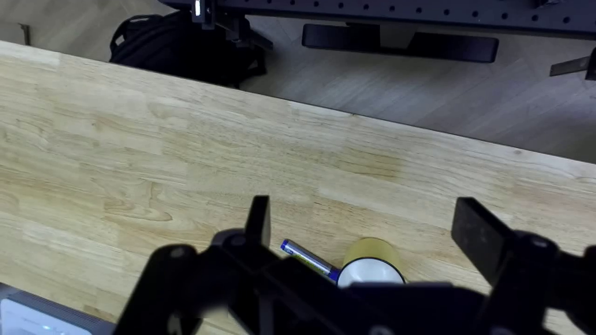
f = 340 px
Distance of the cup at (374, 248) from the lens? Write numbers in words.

Five hundred four millimetres.

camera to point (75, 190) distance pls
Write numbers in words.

Six hundred fifty-seven millimetres.

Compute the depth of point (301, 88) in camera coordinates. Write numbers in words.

One thousand three hundred eighteen millimetres.

